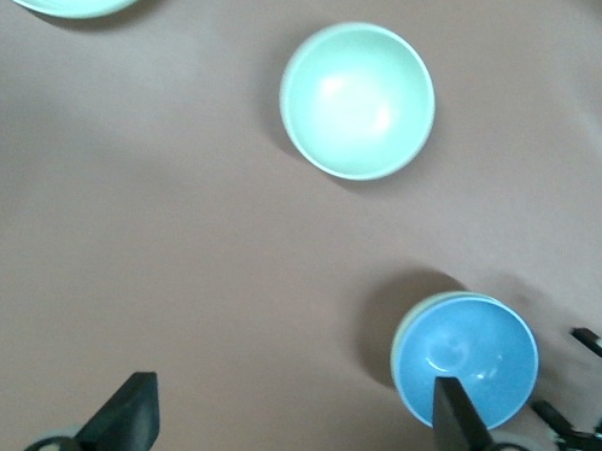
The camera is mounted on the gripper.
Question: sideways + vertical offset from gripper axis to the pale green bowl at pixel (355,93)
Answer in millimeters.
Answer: It's 38mm to the right and 164mm up in the gripper's frame.

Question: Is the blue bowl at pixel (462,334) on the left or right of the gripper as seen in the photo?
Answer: I'd say right.

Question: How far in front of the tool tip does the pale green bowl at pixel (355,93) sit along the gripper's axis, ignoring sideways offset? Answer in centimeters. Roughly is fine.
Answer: 31cm more.

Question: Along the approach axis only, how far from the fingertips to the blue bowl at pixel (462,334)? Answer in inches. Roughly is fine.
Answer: That'd be 12in.

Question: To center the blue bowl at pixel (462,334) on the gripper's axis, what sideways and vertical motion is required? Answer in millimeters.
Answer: The alignment correction needed for the blue bowl at pixel (462,334) in the tool frame is 152mm to the right and 80mm down.

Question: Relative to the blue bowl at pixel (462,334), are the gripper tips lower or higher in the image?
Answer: The gripper tips are lower in the image.

